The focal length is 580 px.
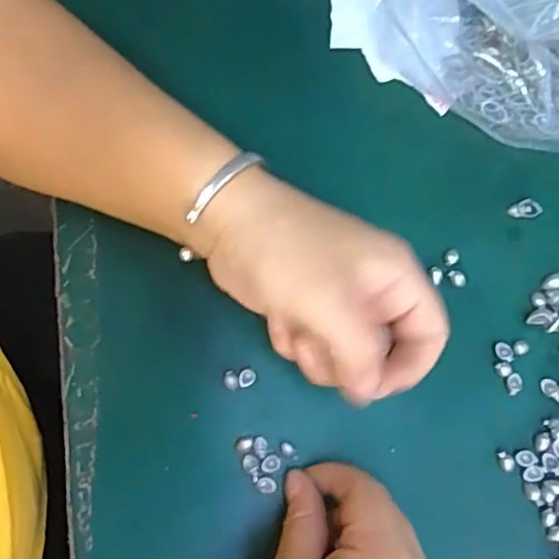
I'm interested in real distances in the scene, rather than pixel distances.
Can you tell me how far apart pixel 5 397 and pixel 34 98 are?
17.3cm

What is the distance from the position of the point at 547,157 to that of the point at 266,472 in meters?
0.234

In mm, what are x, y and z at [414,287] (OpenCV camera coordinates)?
(54, 4, 239)

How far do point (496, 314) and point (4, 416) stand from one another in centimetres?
27.6

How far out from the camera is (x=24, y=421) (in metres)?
0.342

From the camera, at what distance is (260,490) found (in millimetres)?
283

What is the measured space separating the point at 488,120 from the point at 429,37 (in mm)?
57

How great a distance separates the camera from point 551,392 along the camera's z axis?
0.305 metres

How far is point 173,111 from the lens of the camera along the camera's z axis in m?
0.254

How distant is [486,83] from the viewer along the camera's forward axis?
1.106ft

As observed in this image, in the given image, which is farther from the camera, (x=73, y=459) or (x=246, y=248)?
(x=73, y=459)

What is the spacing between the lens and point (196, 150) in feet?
0.807

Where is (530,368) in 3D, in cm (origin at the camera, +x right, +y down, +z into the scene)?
(13.2, 4.8, 30.9)

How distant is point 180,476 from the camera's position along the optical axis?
0.284 metres

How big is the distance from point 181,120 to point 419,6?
0.156 meters

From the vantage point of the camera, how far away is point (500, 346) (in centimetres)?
30.8

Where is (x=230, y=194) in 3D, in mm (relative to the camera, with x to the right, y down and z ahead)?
(-20, -34, 236)

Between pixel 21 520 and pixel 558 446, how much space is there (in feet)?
0.937

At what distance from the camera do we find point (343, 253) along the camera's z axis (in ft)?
0.737
